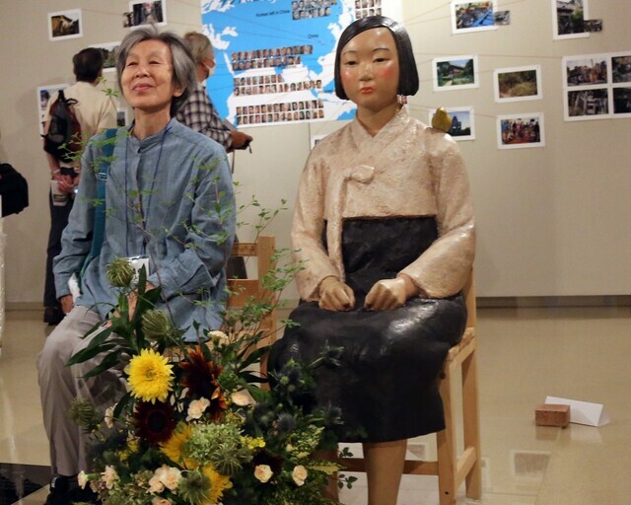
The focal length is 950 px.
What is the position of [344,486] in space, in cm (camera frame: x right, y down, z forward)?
(9, 76, 306)

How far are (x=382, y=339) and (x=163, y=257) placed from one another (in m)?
0.88

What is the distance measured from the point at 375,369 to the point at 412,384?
0.11 meters

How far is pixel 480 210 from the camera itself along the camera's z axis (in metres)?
5.91

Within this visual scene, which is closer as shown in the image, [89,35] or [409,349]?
[409,349]

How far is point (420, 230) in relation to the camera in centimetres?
267

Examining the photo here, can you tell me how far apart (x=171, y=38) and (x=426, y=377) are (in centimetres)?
139

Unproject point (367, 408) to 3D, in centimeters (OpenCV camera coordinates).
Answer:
(13, 39, 236)

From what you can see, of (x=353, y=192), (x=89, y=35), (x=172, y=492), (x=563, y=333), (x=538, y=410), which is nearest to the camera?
(x=172, y=492)

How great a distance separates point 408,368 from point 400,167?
23.6 inches

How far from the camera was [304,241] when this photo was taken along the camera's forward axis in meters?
2.72

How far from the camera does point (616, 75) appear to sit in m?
5.57

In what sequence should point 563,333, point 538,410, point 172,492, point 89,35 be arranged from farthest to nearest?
point 89,35
point 563,333
point 538,410
point 172,492

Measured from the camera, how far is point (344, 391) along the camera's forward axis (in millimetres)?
2361

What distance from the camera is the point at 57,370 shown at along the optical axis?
111 inches

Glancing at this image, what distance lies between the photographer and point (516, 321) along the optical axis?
218 inches

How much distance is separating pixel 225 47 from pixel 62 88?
54.1 inches

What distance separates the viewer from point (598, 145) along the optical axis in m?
5.65

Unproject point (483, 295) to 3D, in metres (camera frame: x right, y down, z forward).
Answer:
(1.06, 0.27, 5.94)

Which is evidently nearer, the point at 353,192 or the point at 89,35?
the point at 353,192

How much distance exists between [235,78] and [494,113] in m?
1.72

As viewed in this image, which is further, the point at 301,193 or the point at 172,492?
the point at 301,193

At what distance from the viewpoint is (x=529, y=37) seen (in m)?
5.69
